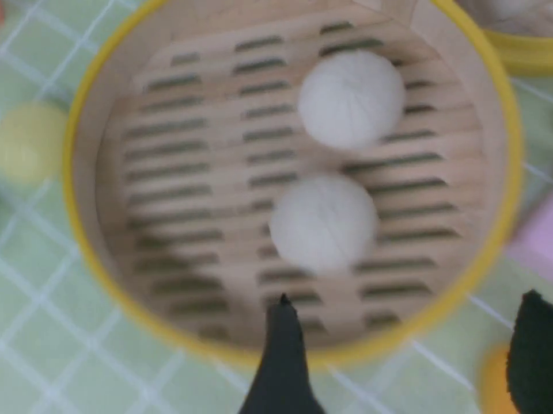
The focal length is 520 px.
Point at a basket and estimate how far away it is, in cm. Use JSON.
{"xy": [84, 137], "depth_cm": 29.7}
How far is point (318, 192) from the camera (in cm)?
26.1
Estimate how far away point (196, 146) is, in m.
0.322
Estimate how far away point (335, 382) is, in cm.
30.6
